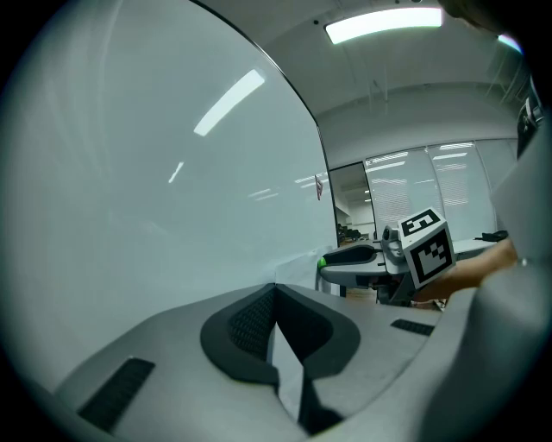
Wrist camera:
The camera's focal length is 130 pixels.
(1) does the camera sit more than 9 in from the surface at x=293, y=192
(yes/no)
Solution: No.
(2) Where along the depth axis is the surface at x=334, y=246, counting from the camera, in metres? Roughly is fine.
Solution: ~0.33 m.
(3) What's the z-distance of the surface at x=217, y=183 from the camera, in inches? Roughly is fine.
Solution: ~3 in.
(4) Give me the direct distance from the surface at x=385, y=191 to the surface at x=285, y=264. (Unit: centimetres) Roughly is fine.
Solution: ~241 cm.
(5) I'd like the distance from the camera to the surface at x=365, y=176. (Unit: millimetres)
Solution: ~1956 mm.
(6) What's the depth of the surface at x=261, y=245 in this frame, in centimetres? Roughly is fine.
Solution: ~11 cm.
